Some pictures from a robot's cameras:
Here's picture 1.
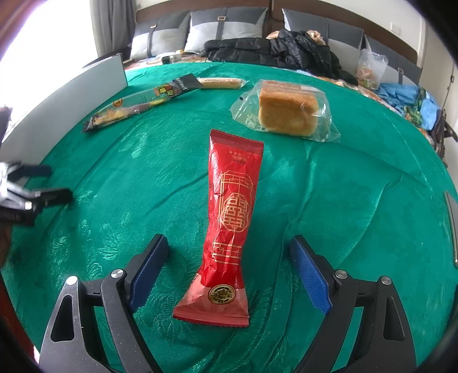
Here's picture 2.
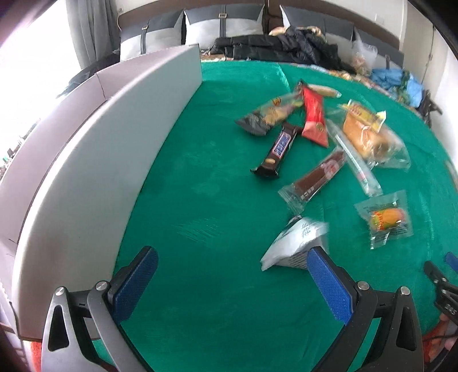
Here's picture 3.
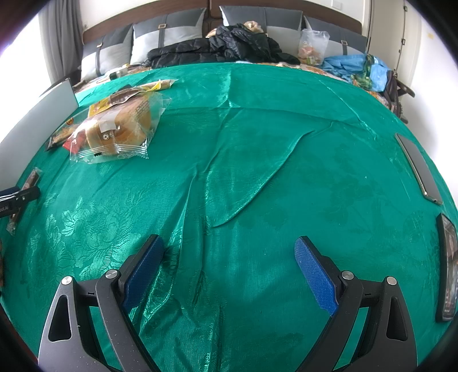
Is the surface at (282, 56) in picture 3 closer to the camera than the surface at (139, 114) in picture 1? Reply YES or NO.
NO.

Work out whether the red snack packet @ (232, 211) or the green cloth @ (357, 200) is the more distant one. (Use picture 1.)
The green cloth.

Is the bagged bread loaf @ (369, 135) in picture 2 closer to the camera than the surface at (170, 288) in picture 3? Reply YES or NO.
NO.

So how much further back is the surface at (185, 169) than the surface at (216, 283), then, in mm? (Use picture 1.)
Roughly 77 mm.

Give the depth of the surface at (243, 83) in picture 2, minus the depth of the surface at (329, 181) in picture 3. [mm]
183 mm.

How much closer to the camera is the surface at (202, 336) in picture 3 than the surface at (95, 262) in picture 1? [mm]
25 mm.

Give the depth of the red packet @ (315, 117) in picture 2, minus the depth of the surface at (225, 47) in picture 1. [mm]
-511 mm.

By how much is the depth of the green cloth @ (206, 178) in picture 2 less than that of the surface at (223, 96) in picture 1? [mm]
68 mm.

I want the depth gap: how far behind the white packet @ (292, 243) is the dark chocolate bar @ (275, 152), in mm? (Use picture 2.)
Roughly 67 mm.

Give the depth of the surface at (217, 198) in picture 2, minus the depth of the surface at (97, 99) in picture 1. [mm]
-110 mm.

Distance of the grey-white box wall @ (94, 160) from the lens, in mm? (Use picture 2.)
Roughly 105 mm.

